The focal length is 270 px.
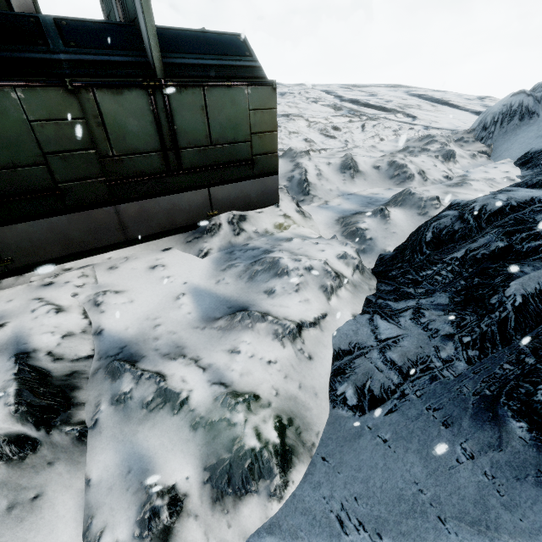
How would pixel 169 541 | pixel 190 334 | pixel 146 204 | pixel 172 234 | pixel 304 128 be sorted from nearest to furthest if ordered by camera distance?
pixel 169 541 < pixel 190 334 < pixel 146 204 < pixel 172 234 < pixel 304 128

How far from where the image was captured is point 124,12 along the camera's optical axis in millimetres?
5121

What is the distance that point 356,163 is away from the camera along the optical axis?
32.0 ft

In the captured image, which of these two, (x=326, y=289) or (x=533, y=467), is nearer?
(x=533, y=467)

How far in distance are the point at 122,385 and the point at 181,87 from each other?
476 cm

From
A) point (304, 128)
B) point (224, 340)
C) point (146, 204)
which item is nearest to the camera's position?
point (224, 340)

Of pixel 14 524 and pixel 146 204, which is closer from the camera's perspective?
pixel 14 524

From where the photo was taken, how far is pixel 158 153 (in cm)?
493

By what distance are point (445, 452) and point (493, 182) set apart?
34.3 ft

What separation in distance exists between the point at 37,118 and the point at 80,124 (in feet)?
1.68

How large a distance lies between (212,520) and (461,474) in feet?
7.12

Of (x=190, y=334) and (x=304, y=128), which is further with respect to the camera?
(x=304, y=128)

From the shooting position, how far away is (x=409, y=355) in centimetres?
325

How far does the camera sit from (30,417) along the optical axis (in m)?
2.53

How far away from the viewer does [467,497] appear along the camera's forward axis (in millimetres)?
2227

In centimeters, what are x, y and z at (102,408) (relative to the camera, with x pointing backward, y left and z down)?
(-290, 180, 147)

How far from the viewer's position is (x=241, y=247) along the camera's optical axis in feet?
18.4

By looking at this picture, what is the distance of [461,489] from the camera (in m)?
2.27

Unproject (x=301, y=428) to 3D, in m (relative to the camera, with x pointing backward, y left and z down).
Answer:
(-2.87, -0.32, 1.67)

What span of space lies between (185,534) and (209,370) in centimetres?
133

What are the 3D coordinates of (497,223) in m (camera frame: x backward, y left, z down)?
(-4.43, -3.71, -0.77)

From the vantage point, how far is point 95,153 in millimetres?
4418

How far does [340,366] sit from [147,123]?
16.2 ft
